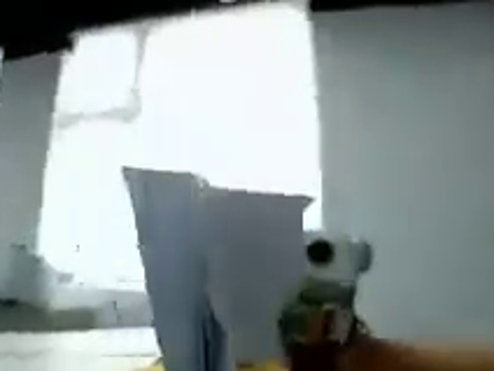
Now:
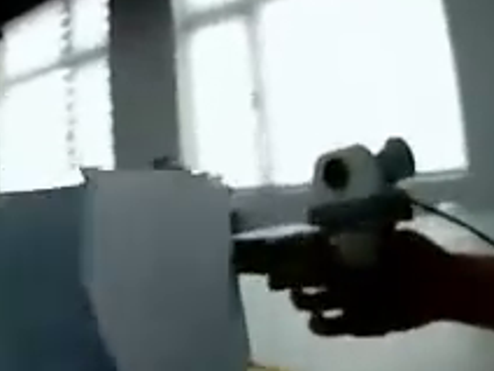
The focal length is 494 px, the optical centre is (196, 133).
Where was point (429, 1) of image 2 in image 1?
[310, 130]
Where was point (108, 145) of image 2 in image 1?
out of view
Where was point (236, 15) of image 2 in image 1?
[117, 117]
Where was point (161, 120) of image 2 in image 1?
[27, 203]
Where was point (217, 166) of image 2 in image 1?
[74, 261]
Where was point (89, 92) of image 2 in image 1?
out of view
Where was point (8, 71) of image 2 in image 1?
out of view
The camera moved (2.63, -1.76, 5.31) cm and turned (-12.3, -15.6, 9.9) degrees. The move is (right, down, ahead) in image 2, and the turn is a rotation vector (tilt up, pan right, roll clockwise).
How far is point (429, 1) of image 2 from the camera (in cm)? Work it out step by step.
Same point in image 1: (310, 130)
Lens distortion: too large to triangulate
Depth by eye ≈ 235.7 cm
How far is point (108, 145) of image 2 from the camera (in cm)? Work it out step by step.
Same point in image 1: out of view, so can't triangulate
Depth by eye ≈ 373.7 cm
